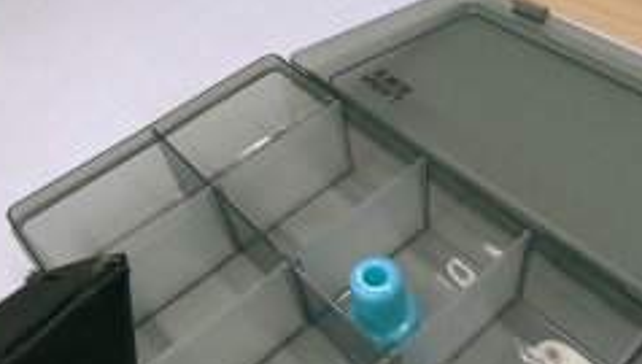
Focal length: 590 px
| camera range to the spot at (459, 165) | 24.0 cm |
| viewer distance to the spot at (141, 324) | 23.3 cm |
| the spot at (303, 68) depth estimate | 27.2 cm |
| depth at the spot at (376, 319) | 18.8 cm |
| sensor-to-spot at (384, 244) distance | 22.5 cm |
